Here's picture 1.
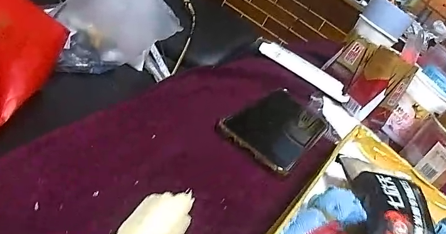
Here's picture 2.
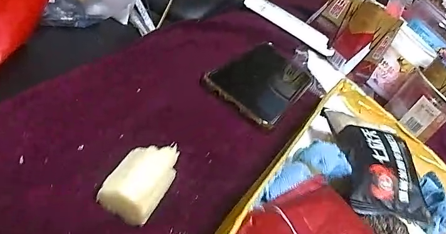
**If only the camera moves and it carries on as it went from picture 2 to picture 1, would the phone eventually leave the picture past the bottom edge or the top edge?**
the bottom edge

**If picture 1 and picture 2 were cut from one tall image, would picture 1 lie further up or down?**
up

